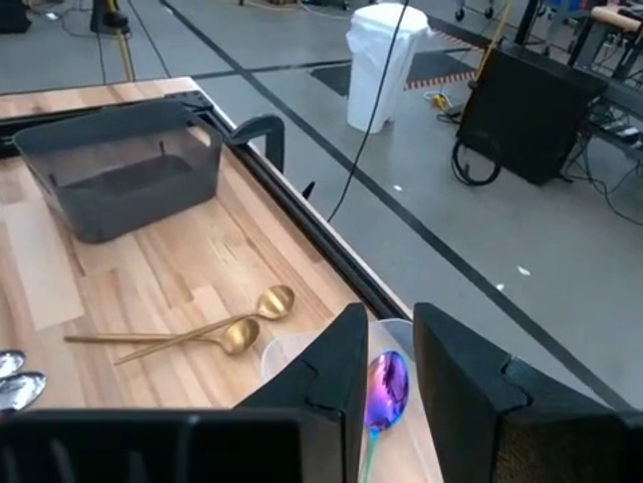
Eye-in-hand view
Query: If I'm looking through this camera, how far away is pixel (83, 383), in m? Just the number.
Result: 0.38
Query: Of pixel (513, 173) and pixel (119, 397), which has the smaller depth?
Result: pixel (119, 397)
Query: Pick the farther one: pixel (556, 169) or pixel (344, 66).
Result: pixel (344, 66)
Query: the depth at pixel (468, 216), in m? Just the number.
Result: 2.01
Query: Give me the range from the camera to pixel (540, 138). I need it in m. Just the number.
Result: 2.13
